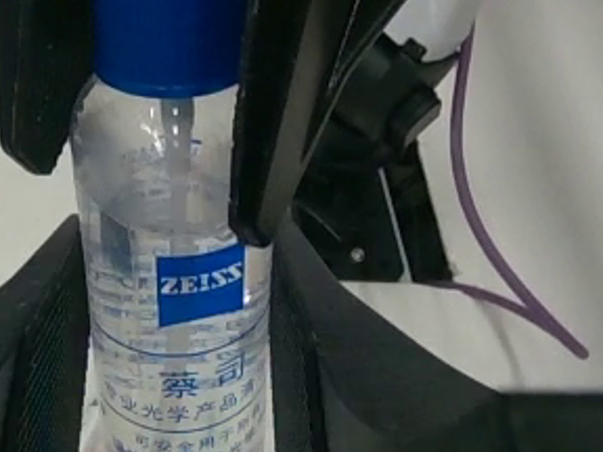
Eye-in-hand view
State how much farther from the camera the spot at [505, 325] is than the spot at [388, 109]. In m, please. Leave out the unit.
0.102
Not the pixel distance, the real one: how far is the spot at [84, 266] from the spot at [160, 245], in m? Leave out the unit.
0.021
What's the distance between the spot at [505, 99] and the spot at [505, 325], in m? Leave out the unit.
0.220
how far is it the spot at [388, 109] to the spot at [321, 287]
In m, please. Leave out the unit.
0.378
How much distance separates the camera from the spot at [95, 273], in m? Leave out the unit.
0.123
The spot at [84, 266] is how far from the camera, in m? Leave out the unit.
0.127
